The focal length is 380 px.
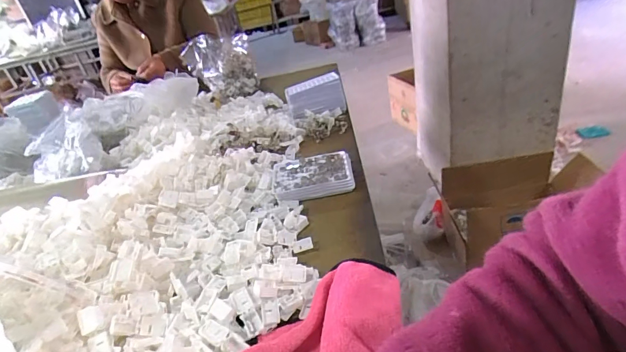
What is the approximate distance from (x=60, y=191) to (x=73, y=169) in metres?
0.050

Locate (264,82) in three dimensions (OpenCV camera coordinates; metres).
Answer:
(-0.149, -0.289, 1.162)

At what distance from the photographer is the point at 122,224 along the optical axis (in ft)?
1.638

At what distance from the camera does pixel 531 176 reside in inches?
53.76

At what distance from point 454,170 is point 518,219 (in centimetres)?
28.0

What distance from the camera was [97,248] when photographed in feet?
1.533

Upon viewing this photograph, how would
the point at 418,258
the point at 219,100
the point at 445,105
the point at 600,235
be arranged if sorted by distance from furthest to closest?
1. the point at 445,105
2. the point at 418,258
3. the point at 219,100
4. the point at 600,235

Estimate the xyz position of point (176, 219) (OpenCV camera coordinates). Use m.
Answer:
(-0.203, 0.065, 0.561)

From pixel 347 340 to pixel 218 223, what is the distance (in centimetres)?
30.1

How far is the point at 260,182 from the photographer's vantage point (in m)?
0.656

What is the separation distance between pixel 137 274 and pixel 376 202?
1501 mm

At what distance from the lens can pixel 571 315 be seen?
0.947 ft

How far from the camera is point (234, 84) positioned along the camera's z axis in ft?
3.550

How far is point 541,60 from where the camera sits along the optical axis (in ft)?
5.058

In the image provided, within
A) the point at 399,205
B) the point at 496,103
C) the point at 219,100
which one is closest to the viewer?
the point at 219,100

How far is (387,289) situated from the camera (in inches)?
15.90

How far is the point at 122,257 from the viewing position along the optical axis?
0.449m

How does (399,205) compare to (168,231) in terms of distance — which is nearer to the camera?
(168,231)

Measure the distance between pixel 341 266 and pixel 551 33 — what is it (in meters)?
1.577

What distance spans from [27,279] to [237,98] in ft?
2.425

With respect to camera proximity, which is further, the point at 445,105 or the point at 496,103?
the point at 445,105

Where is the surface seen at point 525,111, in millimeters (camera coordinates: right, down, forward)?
(936, -284, 1664)
